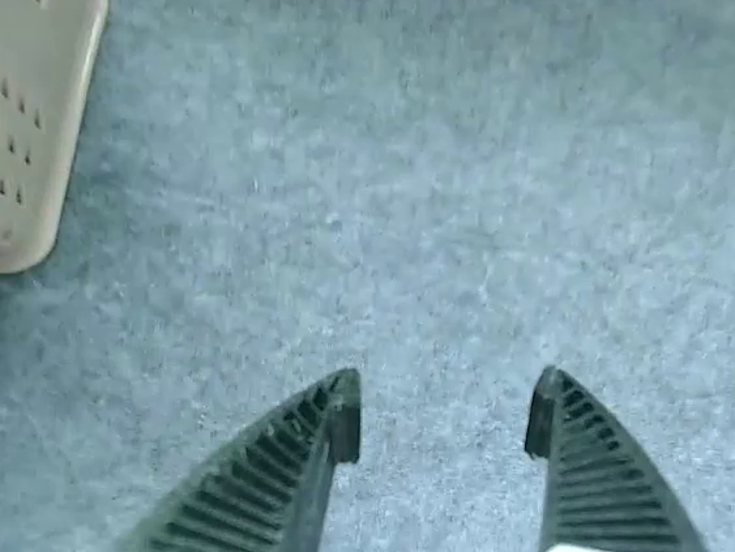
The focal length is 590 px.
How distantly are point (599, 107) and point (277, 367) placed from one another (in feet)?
0.684

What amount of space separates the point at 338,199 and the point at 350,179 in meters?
0.011

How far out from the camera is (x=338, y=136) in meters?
0.287

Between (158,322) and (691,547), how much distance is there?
0.772 ft

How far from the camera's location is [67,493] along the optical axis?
0.255m

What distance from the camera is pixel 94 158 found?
0.908ft

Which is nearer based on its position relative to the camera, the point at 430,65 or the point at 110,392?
the point at 110,392

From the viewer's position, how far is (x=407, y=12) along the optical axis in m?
0.299

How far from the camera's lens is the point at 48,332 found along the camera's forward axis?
0.867 ft

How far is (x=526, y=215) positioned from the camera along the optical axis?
0.948 feet

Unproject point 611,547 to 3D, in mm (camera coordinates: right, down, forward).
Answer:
(33, 37, 79)

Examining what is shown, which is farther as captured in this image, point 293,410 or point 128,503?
point 128,503

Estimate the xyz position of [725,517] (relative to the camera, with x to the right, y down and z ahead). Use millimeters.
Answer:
(172, 117, 275)

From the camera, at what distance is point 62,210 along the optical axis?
0.271 m

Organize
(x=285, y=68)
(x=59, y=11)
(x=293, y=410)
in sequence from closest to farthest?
1. (x=293, y=410)
2. (x=59, y=11)
3. (x=285, y=68)

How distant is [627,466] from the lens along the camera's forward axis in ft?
0.311

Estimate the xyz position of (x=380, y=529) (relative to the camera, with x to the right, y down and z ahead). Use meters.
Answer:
(0.006, 0.113, 0.263)

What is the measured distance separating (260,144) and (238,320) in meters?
0.084

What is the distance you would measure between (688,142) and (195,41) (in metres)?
0.254

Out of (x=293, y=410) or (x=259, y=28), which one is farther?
(x=259, y=28)

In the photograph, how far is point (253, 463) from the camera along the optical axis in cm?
9.8

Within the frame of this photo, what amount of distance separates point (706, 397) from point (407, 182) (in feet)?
0.596

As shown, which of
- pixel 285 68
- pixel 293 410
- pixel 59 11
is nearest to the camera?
pixel 293 410
